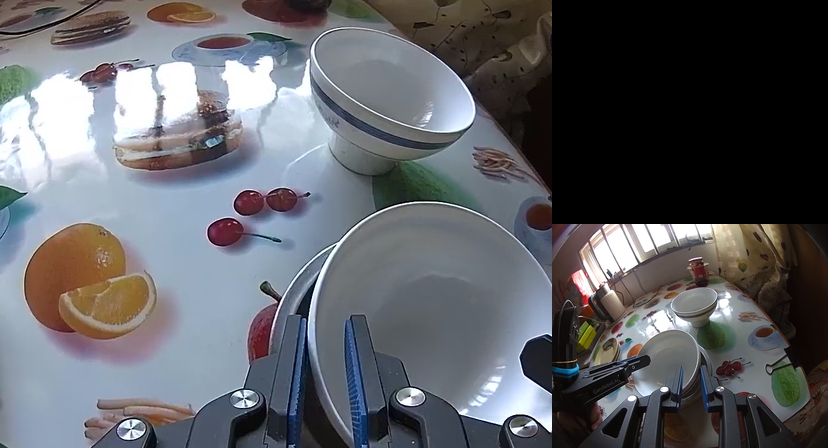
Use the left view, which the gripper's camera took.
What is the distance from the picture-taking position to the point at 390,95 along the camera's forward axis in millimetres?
240

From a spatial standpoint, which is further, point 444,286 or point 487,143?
point 487,143

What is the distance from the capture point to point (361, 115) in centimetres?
18.3

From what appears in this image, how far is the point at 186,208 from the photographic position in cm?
21.5

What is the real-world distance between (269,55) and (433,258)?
0.869 ft

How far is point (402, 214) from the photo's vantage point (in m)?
0.13

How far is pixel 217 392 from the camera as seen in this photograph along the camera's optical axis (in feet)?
0.52

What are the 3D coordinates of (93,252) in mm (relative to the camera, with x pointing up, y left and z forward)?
(-15, 103, 190)

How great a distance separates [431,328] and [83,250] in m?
0.18

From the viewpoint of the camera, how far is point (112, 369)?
15.7 centimetres

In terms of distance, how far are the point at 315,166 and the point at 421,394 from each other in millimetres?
194

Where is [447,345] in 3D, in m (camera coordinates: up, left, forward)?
(-0.051, -0.071, 0.137)

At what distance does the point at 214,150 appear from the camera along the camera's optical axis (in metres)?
0.24

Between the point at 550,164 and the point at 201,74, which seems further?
the point at 550,164

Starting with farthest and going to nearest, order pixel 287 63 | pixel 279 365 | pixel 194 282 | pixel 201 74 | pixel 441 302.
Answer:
pixel 287 63, pixel 201 74, pixel 194 282, pixel 441 302, pixel 279 365

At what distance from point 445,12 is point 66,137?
550mm

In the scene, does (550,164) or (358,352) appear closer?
(358,352)

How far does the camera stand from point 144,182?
0.22 m

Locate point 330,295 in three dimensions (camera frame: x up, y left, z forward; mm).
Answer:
(-24, -18, 121)

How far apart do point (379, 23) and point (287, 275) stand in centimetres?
38.3

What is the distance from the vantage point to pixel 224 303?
0.610 feet

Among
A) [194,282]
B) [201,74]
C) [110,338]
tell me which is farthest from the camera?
[201,74]

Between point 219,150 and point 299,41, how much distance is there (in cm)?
18.7
